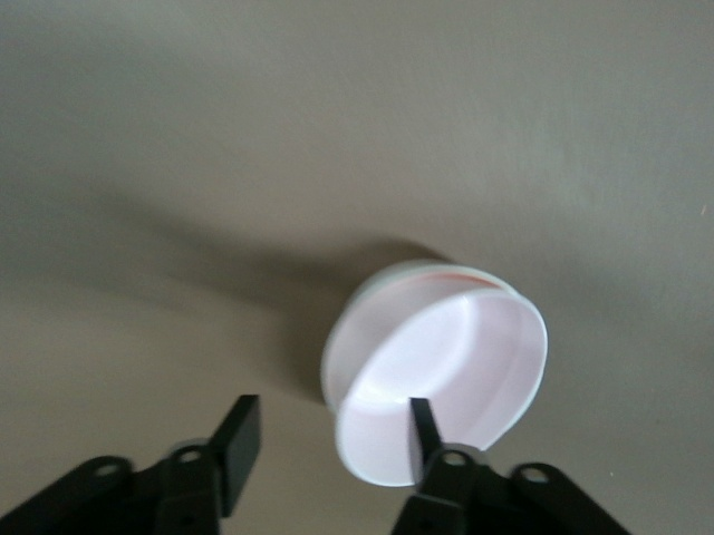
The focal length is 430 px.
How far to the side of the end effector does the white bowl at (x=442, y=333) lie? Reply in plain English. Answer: Approximately 6cm right.
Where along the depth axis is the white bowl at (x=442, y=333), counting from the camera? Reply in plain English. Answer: Depth: 24cm.
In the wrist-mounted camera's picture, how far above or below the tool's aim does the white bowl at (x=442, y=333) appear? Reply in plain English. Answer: Just 2cm up.
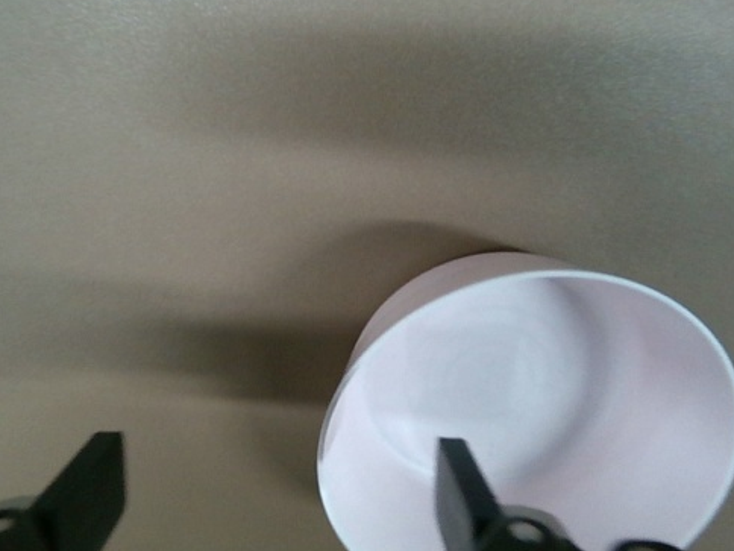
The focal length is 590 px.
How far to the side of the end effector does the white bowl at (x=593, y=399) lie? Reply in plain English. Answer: Approximately 11cm right.
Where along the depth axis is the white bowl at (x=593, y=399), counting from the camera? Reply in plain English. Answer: Depth: 20cm.
